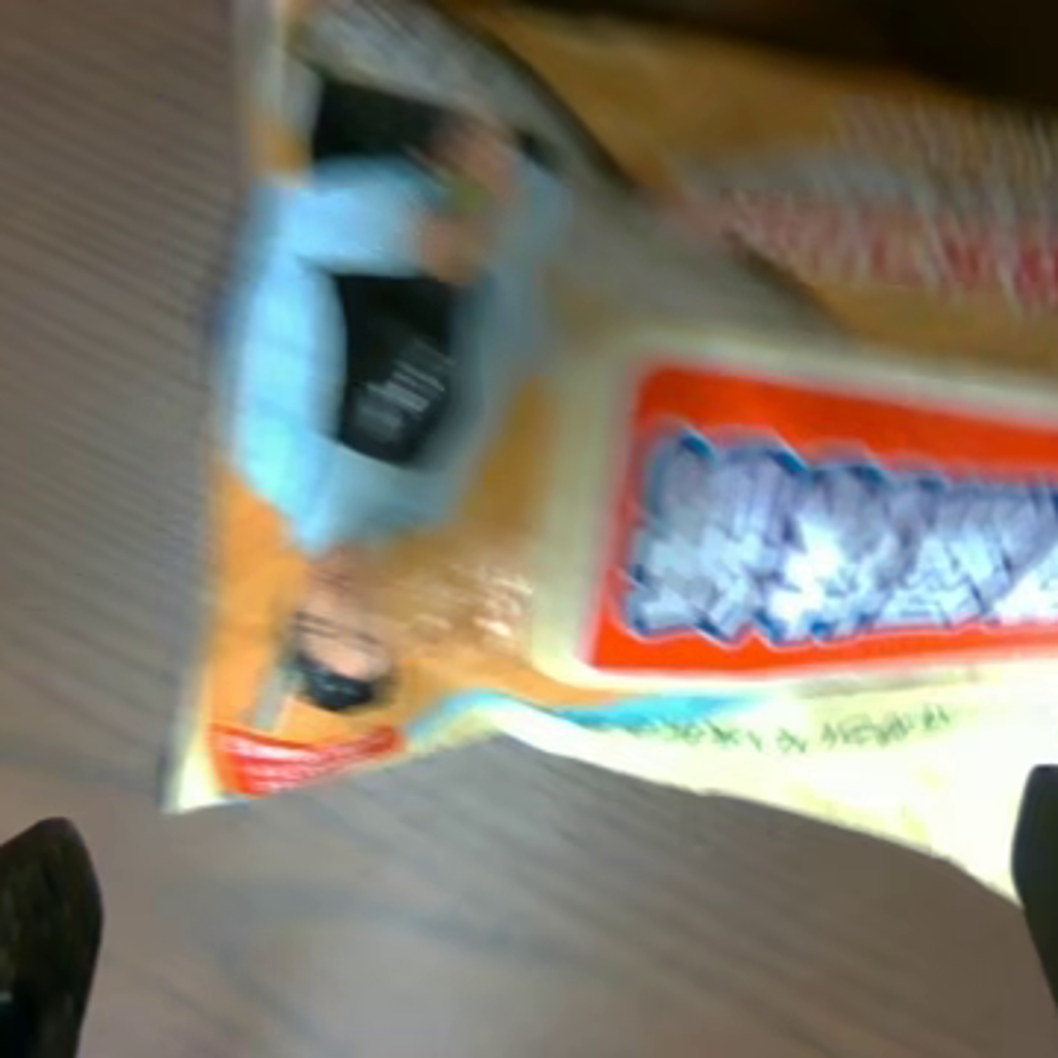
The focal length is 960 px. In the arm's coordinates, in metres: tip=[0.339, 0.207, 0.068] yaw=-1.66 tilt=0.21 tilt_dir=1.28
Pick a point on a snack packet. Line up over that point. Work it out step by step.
Snack packet: pixel (809, 530)
Where the gripper would land: (587, 660)
Error right in the image ≈ 0.029 m
Error up in the image ≈ 0.020 m
Image right, in the arm's axes = (cos(yaw), sin(yaw)) = (cos(-1.66), sin(-1.66)) = (-0.089, -0.996)
Image up, in the arm's axes = (-sin(yaw), cos(yaw)) = (0.996, -0.089)
Move = error right × image right + error up × image up = 0.029 × (-0.089, -0.996) + 0.020 × (0.996, -0.089) = (0.017, -0.031) m
Goal = tip + move = (0.339, 0.207) + (0.017, -0.031) = (0.356, 0.176) m
Distance to move = √(0.017² + (-0.031)²) = 0.035 m
Already lined up (within 0.02 m)? 0.035 ≥ 0.02, so no
